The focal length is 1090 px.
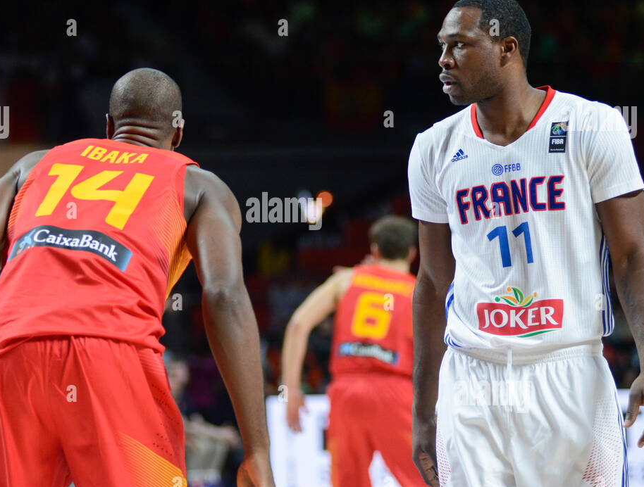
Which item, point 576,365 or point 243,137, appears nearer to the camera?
point 576,365

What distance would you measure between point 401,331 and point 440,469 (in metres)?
3.19

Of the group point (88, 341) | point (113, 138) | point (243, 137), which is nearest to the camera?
point (88, 341)

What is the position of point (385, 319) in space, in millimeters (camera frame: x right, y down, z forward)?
(364, 438, 6309)

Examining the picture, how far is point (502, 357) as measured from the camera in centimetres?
305

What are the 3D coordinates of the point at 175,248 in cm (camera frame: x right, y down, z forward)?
(-41, 1, 301)

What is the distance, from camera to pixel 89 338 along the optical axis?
8.94 feet

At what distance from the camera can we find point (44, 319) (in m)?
2.72

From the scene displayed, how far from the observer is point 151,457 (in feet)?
9.03

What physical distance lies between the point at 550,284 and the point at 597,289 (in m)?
0.14

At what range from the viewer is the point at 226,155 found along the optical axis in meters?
15.4

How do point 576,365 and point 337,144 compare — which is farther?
point 337,144

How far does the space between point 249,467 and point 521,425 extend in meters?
0.75

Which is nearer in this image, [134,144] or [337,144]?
[134,144]

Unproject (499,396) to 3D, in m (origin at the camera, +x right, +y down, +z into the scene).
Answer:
(0.49, 0.42, 3.03)

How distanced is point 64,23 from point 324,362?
719cm

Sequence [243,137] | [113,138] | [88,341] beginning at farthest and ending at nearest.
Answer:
[243,137]
[113,138]
[88,341]

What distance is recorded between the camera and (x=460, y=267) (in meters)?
3.20

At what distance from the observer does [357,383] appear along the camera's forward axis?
6.34m

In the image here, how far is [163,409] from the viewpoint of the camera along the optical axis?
283cm

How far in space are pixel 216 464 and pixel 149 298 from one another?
275 inches

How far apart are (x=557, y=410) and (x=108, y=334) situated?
1217 mm

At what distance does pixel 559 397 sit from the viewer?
2979mm
